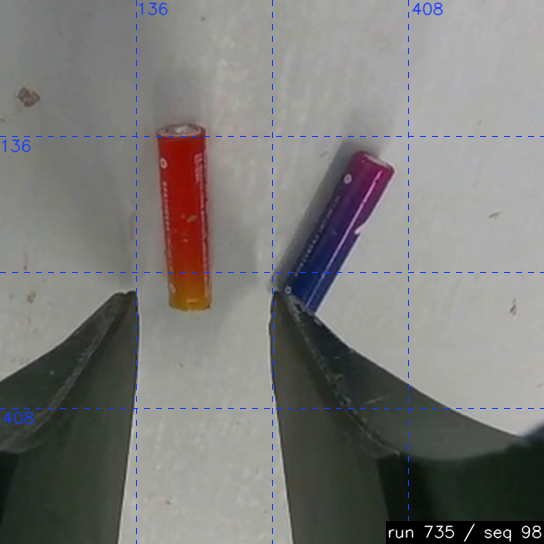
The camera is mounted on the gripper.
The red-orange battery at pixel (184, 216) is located 2.2 centimetres from the end effector's fingertips.
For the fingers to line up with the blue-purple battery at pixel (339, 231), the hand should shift 3.2 centimetres right.
